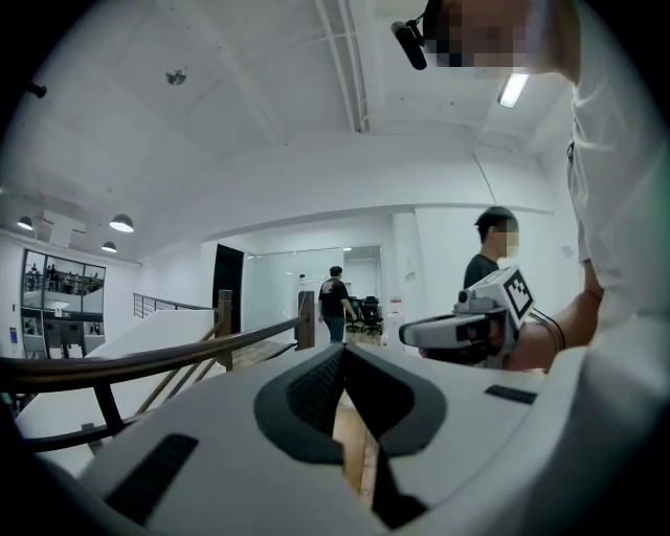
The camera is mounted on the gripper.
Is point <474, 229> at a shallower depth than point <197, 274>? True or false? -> true
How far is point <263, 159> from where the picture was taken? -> 7.1 feet or so.
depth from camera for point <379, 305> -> It's 15.9 feet away.
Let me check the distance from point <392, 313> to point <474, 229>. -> About 6.2 feet apart.
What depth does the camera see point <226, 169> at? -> That's 7.6 feet.
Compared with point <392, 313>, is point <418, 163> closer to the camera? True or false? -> true
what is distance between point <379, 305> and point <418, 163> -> Close to 13.4 feet.
